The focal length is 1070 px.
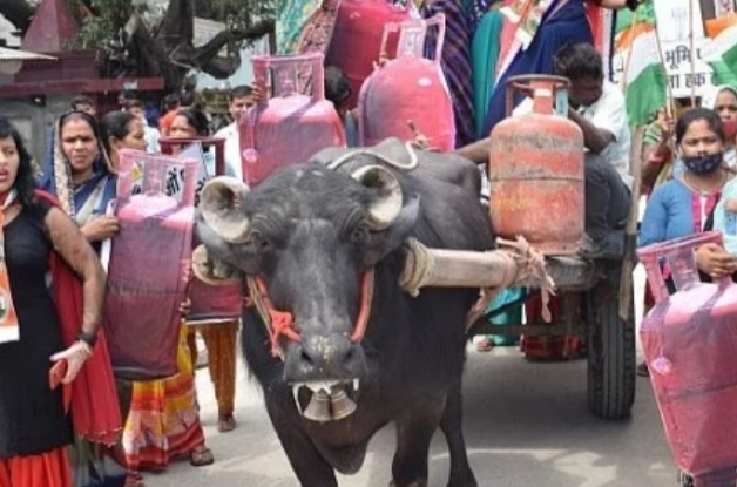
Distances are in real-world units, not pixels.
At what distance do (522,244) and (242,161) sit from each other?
46.8 inches

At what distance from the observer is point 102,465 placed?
4.40 metres

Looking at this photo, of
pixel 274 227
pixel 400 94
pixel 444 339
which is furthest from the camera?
pixel 400 94

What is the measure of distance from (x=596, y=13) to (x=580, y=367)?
252 centimetres

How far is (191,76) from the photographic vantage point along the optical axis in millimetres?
19335

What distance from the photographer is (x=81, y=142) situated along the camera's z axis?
14.3ft

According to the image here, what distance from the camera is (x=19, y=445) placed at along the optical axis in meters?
3.72

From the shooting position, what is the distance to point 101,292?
3.79 m

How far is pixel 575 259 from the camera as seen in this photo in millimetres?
3967

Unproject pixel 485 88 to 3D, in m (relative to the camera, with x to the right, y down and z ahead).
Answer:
(0.57, -0.76, 5.19)

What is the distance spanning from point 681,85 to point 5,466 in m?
10.4

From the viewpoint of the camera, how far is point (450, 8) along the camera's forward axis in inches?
207

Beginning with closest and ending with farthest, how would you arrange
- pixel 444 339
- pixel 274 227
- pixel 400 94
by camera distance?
pixel 274 227 < pixel 444 339 < pixel 400 94

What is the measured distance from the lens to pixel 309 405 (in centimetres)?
280

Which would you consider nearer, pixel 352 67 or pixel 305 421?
pixel 305 421

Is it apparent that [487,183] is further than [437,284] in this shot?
Yes

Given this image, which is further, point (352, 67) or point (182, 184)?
point (352, 67)

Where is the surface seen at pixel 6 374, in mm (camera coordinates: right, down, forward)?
(-1212, 439, 3688)

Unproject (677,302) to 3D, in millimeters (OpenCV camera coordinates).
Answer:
(1066, 203, 3674)

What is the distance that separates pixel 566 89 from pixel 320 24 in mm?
1486

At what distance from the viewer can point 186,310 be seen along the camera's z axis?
4.42 m

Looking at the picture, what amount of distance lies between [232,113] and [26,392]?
214 centimetres

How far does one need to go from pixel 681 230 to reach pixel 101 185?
92.7 inches
